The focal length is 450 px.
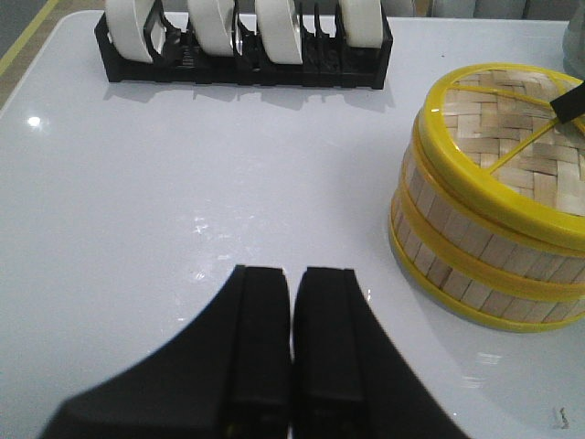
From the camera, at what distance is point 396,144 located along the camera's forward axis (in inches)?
22.98

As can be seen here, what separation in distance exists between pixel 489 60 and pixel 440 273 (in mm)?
472

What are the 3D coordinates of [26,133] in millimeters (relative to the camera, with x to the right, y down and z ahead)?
(-337, -83, 570)

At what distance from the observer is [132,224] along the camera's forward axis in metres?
0.48

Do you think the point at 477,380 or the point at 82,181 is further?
the point at 82,181

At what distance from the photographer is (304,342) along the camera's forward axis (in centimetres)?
8.7

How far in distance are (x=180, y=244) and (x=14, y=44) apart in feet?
7.36

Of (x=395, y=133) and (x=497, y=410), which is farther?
(x=395, y=133)

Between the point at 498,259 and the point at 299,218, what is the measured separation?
209 millimetres

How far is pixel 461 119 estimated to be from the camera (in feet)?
1.23

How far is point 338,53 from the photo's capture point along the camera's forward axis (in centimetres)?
68.1

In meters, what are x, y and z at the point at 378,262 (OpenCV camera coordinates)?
(0.087, 0.064, 0.456)

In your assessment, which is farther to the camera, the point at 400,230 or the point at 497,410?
the point at 400,230

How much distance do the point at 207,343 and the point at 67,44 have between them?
0.77m

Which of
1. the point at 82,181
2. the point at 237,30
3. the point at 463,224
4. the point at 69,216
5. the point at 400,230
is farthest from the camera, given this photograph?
the point at 237,30

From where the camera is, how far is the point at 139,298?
41.8cm

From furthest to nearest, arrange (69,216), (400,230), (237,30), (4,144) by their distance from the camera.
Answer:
(237,30), (4,144), (69,216), (400,230)

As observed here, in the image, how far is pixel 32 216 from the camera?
1.571 ft

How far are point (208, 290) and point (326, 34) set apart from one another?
473 mm

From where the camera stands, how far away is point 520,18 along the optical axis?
2.979ft

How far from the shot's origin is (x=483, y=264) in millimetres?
364

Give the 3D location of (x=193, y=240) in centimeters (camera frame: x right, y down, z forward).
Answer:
(-10.4, 4.3, 46.6)

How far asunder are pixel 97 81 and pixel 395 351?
0.67m
